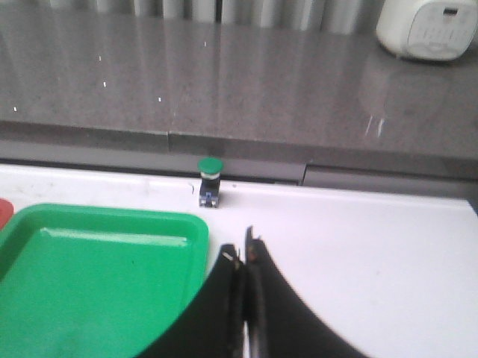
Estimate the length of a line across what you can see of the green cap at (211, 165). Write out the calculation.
True size ≈ 3.6 cm
Opposite edges: (198, 165), (222, 165)
Size in the image = 222 - 198 = 24 px
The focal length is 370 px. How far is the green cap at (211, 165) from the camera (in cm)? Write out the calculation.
Distance from the camera = focal length · true size / size in the image = 370 · 3.6 / 24 = 55.5 cm
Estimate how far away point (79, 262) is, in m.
0.47
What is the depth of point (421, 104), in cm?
73.5
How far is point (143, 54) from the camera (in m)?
0.82
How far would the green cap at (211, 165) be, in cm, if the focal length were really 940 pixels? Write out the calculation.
Distance from the camera = focal length · true size / size in the image = 940 · 3.6 / 24 = 141.0 cm
